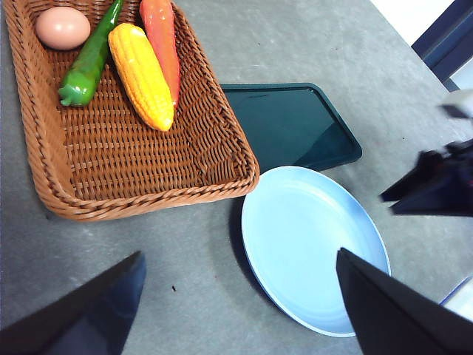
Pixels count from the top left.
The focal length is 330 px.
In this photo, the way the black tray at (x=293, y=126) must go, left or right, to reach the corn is left.
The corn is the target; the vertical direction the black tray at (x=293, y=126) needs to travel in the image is up.
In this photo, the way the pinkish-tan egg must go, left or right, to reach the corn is right.
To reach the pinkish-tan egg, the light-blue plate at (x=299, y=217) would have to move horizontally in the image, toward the left.
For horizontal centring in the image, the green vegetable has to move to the right.
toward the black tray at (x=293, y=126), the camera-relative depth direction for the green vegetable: farther
